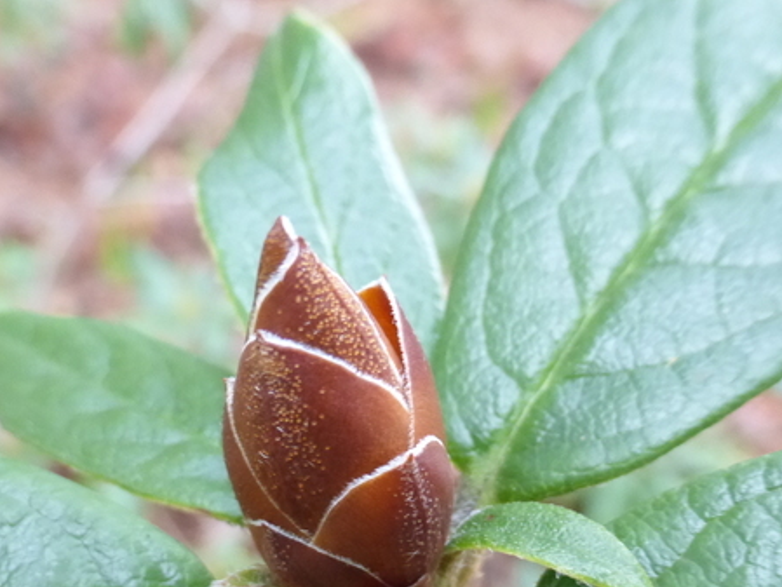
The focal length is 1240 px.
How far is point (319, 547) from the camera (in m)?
0.066
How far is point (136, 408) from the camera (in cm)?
8.0
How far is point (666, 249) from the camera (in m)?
0.074
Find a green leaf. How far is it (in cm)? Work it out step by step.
Pixel: (317, 178)
Edges: (262, 53), (425, 345)
Apparent span = √((425 - 262)² + (345 - 53)²) = 334 px
True span ≈ 2.3 cm
Distance from the camera = focal length × true span / apparent span = 1240 × 2.3 / 334 = 8.5 cm
